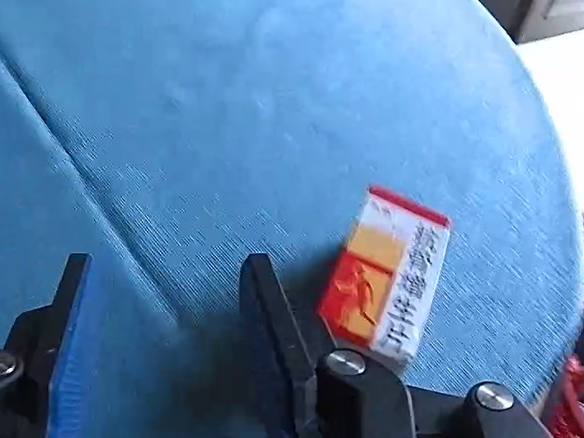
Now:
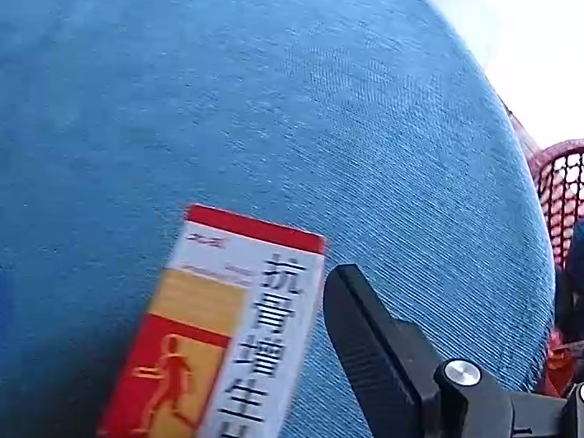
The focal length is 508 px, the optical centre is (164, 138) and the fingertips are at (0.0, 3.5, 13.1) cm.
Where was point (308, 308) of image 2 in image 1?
[442, 261]
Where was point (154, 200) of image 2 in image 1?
[330, 183]
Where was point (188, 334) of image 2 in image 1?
[369, 265]
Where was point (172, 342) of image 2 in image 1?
[359, 269]
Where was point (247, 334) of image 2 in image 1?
[405, 270]
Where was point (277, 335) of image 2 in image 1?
[422, 274]
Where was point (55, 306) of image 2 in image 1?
[261, 246]
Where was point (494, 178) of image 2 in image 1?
[556, 214]
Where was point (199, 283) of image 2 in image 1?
[376, 234]
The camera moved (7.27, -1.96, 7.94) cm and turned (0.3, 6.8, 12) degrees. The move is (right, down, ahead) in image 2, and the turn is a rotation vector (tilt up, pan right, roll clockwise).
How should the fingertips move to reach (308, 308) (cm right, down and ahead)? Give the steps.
In image 1: (442, 261)
Lens distortion: large, but it mostly cancels out here
Corrected for the turn = (442, 261) rotated by (-0.3, -6.8, -12) degrees = (387, 206)
Disparity in y = 206 − 308 = -102 px
Pixels from centre = 206 − 138 = 68 px
Depth = (focal length × move down − pixels from centre × move ahead) ÷ disparity = (508 × (-1.96) − 68 × 7.94) ÷ (-102) = (-995.68 − 539.92) ÷ (-102) = -1535.6 ÷ (-102) = 15.1 cm
Right of the camera ≈ 4.6 cm
Down from the camera ≈ 5.4 cm
Offset = (right, down, depth) − fingertips = (4.6, 5.4, 15.1) − (0.0, 3.5, 13.1) = (4.6, 1.9, 2.0) cm
Between the fingers? no
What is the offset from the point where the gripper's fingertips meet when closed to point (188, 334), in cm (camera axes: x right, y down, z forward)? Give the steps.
In image 1: (369, 265)
Lens distortion: too large to triangulate
Estimated depth ≈ 14.0 cm
Right of the camera ≈ 0.7 cm
Down from the camera ≈ 5.7 cm
Offset = (right, down, depth) − fingertips = (0.7, 5.7, 14.0) − (0.0, 3.5, 13.1) = (0.7, 2.2, 0.9) cm
Between the fingers? no
